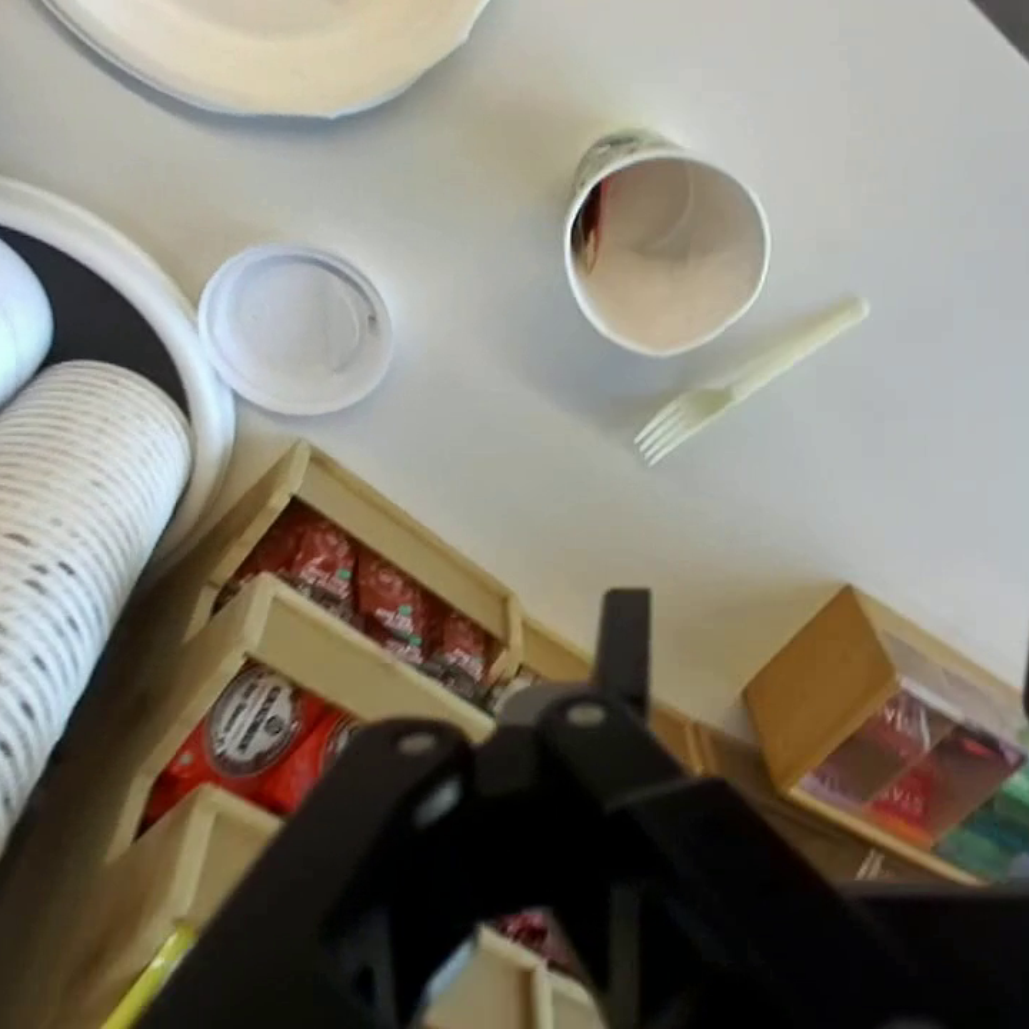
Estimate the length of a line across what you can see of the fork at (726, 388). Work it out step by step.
Actual size ≈ 14.8 cm
Endpoints: (639, 449), (859, 297)
Size in pixels = sqrt((859 - 639)^2 + (449 - 297)^2) = 267 px
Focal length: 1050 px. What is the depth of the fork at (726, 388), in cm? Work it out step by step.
Depth = focal length * actual size / size in pixels = 1050 * 14.8 / 267 = 58.2 cm
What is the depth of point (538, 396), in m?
0.587
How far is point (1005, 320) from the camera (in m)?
0.599
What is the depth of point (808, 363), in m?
0.597
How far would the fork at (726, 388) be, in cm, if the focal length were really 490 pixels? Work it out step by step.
Depth = focal length * actual size / size in pixels = 490 * 14.8 / 267 = 27.2 cm
